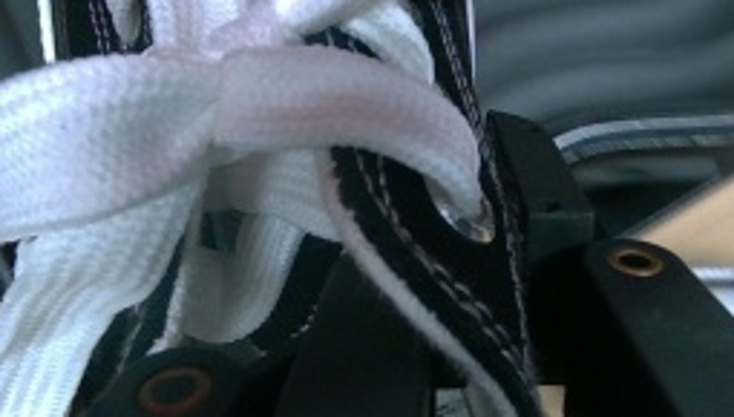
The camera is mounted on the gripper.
From the camera's point of view, which is nearer: the spot at (70, 171) or the spot at (519, 70)? The spot at (70, 171) is closer to the camera.
distance from camera to the spot at (545, 271)? Roughly 3.2 in from the viewpoint.
Tell me the distance from the camera to the spot at (709, 254). Somewhere near 10.2 in.
camera to the black canvas shoe at pixel (392, 188) distance pls Roughly 3.0 in.
